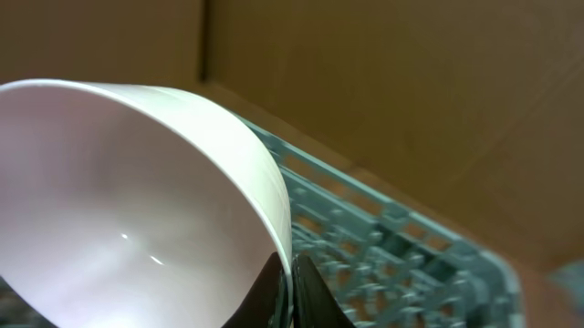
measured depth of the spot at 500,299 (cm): 33.7
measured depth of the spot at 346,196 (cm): 41.2
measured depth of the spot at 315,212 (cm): 43.7
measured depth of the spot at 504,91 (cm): 41.1
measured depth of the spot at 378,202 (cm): 39.6
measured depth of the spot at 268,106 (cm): 63.1
